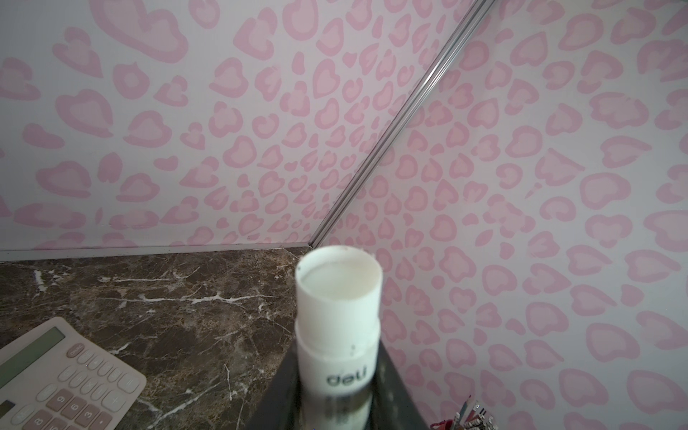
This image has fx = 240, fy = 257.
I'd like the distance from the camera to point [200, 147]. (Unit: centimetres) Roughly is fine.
Somewhere near 46 centimetres.
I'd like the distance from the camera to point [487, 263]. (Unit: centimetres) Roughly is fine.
Somewhere near 60 centimetres.
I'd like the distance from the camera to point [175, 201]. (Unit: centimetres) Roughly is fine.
Somewhere near 50 centimetres.
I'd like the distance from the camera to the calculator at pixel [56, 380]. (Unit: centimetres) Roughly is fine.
Somewhere near 29 centimetres.
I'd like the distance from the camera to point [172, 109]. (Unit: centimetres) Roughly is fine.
Somewhere near 39 centimetres.
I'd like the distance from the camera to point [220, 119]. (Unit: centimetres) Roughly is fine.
Somewhere near 45 centimetres.
